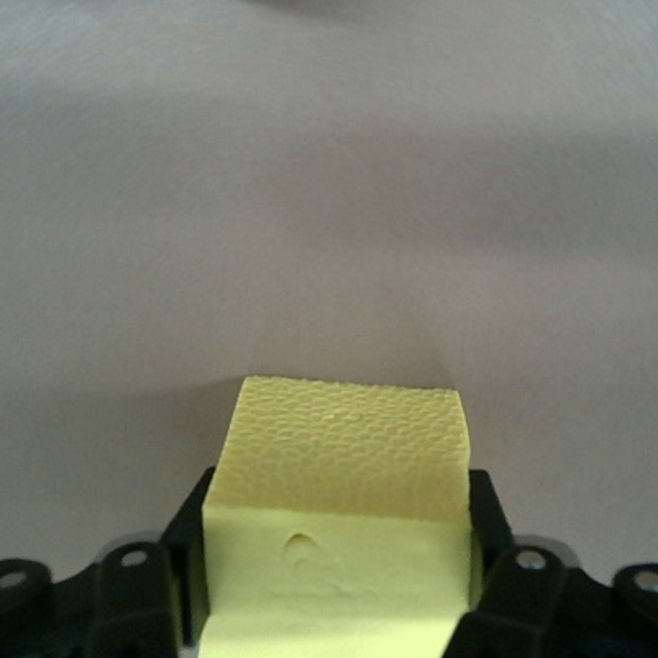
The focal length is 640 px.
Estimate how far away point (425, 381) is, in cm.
18.3
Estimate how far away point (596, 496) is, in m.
0.197
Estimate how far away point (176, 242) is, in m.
0.168
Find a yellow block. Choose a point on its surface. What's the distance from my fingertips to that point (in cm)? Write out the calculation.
Where the fingertips would meet: at (346, 523), depth ≈ 16.4 cm
Yellow block: at (340, 516), depth ≈ 13.2 cm
Ahead = object depth − fingertip depth = 13.2 − 16.4 = -3.2 cm
Right of the fingertips ≈ 0.1 cm
Down from the fingertips ≈ -1.4 cm
Straight-line distance = √(ahead² + right² + down²) = √((-3.2)² + 0.1² + (-1.4)²) = 3.5 cm
